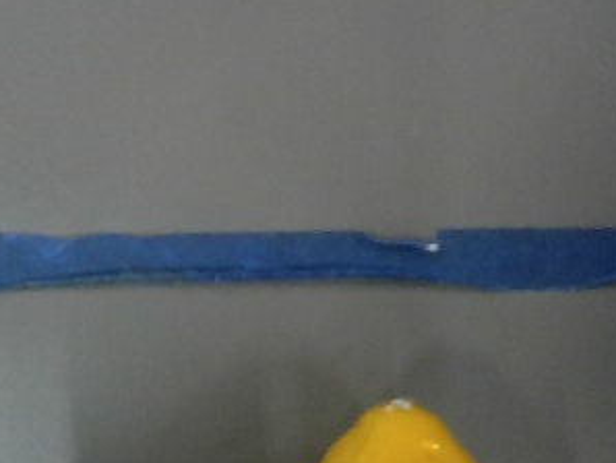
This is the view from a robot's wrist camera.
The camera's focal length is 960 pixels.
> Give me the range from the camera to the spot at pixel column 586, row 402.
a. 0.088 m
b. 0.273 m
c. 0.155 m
c
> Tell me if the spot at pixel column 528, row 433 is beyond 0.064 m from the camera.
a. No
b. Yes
b
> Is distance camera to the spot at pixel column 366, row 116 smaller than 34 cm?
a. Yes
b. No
a
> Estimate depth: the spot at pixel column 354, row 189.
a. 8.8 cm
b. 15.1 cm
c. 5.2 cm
b
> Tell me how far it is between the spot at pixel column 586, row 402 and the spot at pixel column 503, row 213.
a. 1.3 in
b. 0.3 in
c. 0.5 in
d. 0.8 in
a
